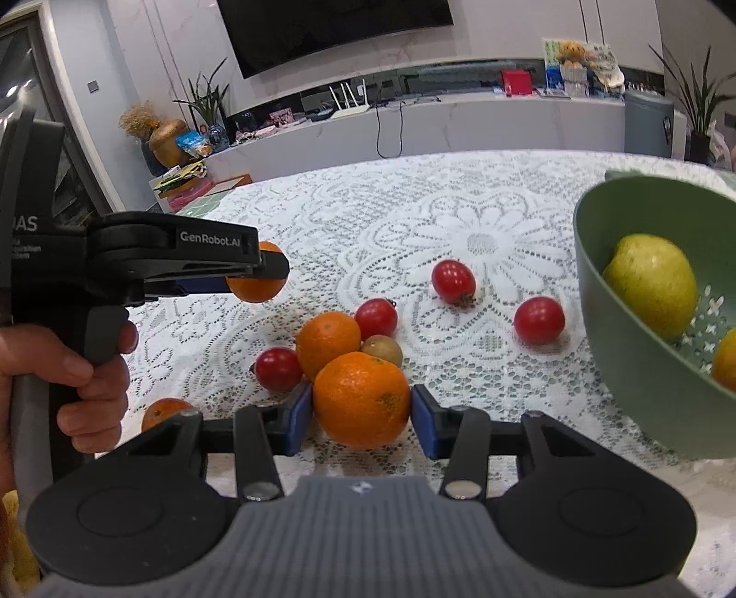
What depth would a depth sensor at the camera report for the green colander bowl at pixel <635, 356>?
4.1 inches
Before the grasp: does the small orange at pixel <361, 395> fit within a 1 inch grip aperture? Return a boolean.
false
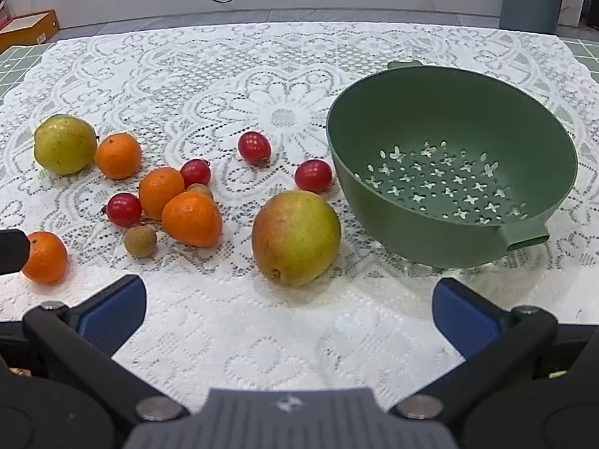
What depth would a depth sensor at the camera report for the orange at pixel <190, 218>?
13.0 inches
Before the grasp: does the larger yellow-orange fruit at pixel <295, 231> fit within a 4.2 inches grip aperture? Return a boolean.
true
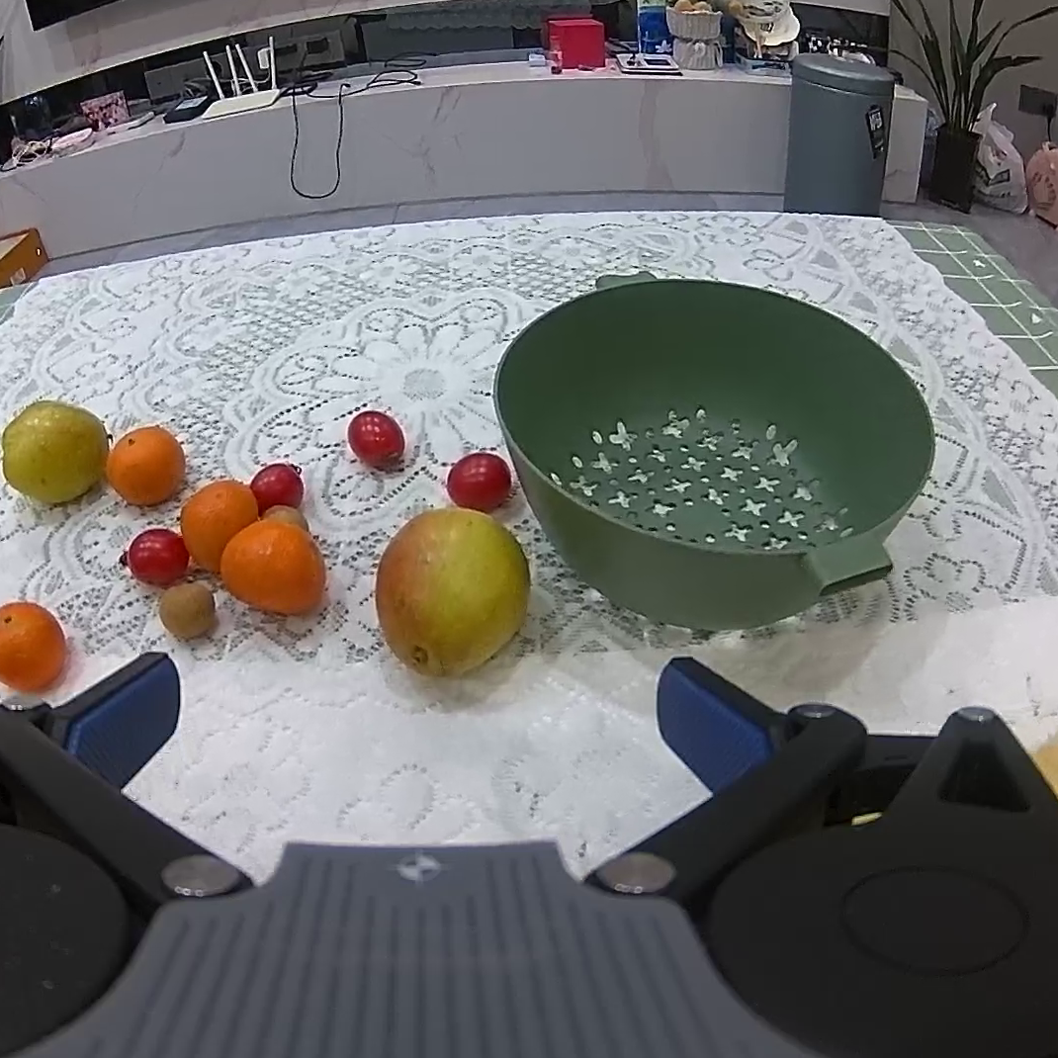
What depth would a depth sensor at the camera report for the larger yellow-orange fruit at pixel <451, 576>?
11.1 inches
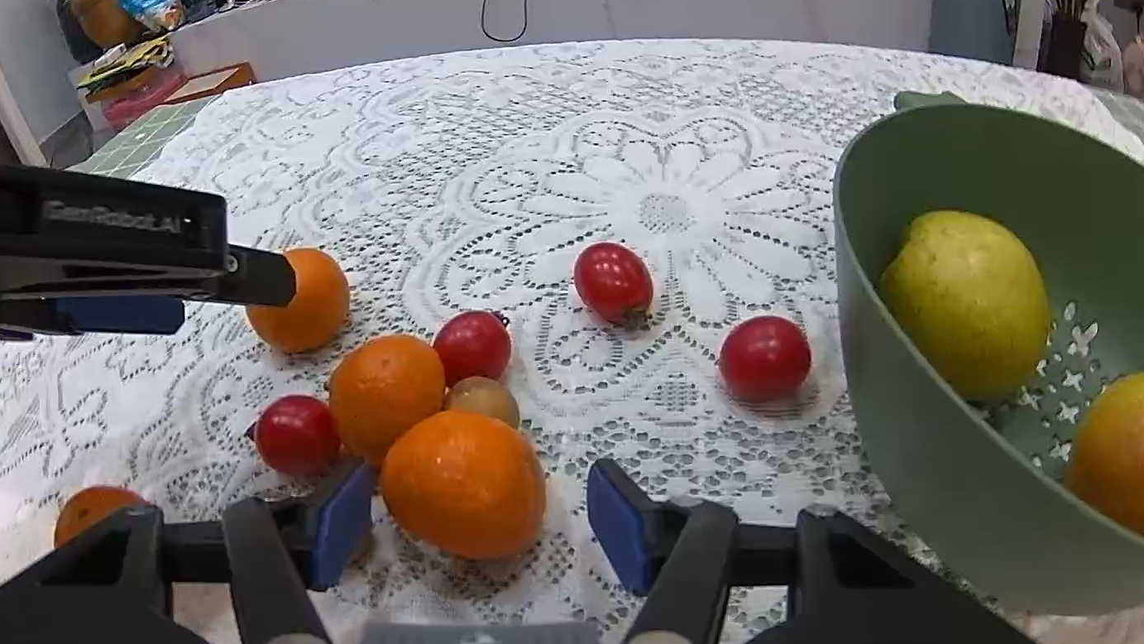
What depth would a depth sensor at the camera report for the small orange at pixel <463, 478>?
5.6 inches
